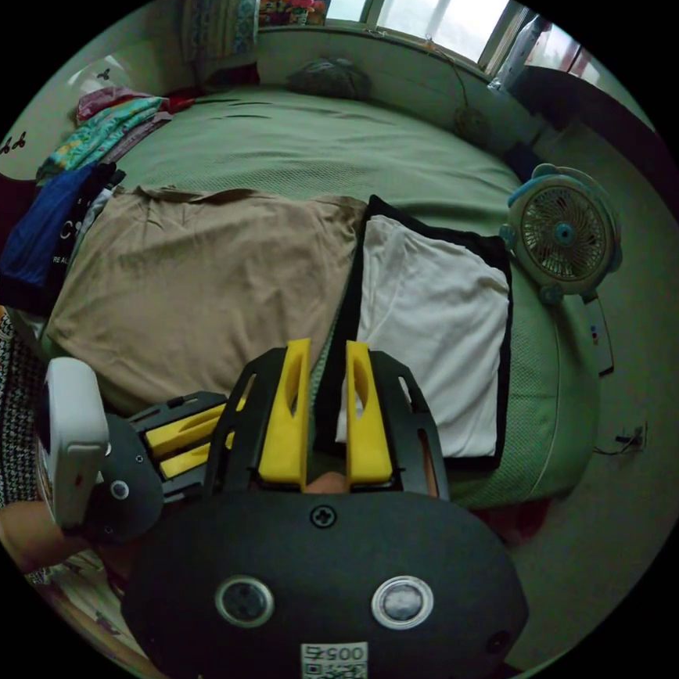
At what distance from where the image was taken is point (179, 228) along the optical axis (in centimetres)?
29.6

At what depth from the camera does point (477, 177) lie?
593mm

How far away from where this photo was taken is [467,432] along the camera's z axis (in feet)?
0.859

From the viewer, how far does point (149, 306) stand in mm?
258

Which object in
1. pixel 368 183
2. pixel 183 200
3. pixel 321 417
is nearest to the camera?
pixel 321 417

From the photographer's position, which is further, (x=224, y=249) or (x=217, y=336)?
(x=224, y=249)

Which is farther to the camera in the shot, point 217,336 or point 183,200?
point 183,200

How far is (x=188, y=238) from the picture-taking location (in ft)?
0.957

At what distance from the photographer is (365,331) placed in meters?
0.266

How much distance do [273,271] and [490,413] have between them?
1.286 ft

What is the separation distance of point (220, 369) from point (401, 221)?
36.3 cm

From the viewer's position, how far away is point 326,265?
319 mm

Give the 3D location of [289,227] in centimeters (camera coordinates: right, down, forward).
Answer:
(-7.7, -17.8, 31.6)

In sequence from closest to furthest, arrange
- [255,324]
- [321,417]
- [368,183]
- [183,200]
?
[321,417] < [255,324] < [183,200] < [368,183]

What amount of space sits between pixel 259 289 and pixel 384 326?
6.95 inches

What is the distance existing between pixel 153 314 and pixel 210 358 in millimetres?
130

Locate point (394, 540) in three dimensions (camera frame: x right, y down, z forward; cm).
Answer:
(1.4, 4.8, 3.8)

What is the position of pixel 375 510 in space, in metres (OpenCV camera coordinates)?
(0.010, 0.043, 0.044)

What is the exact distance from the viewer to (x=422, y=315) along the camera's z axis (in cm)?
28.6

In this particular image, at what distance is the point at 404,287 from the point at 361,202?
0.173 meters

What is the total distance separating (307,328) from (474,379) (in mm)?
250

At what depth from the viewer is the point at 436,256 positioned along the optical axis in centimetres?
32.4

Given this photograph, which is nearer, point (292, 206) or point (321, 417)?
point (321, 417)
